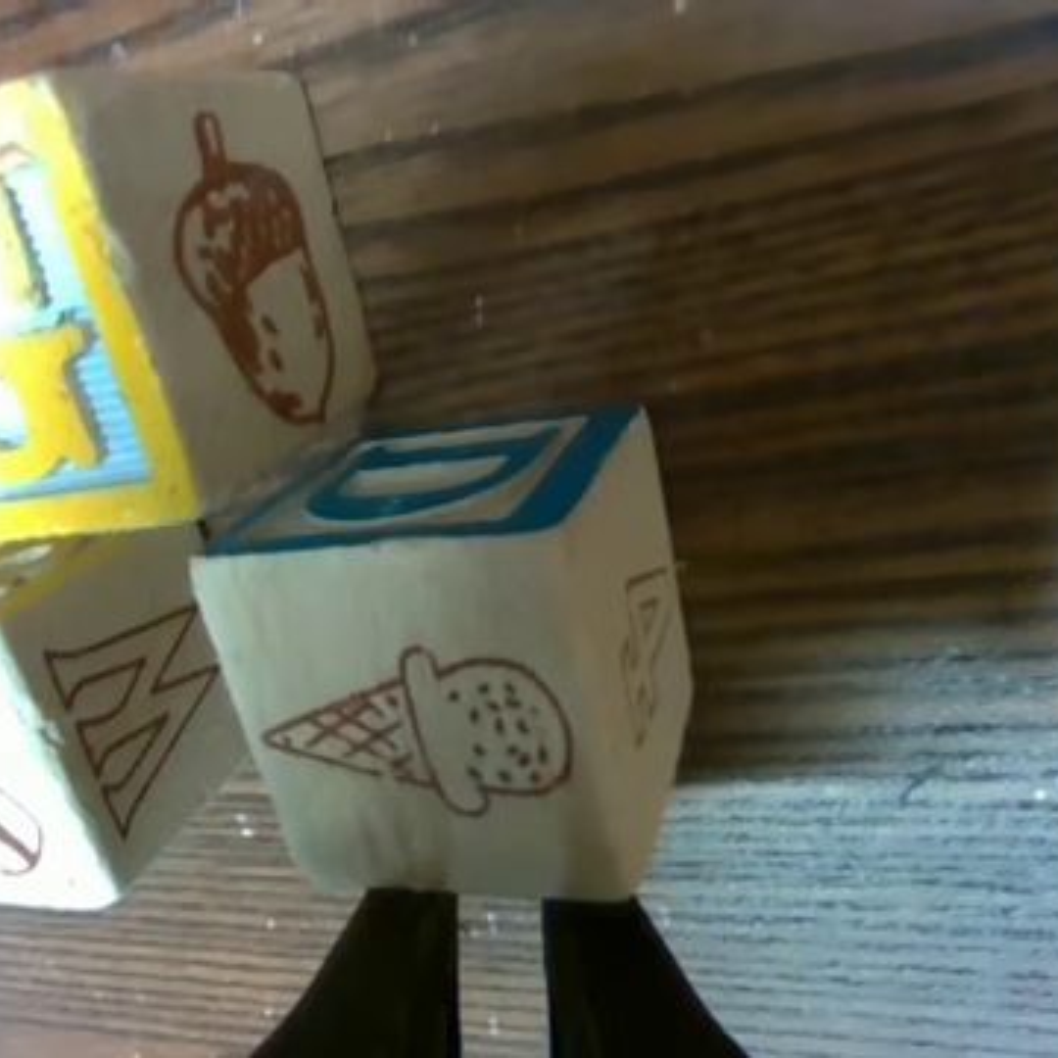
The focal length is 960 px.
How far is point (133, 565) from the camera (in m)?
0.095
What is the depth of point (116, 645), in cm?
9.2
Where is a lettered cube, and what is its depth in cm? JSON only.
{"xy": [439, 589], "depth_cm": 6.3}
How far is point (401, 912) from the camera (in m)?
0.073
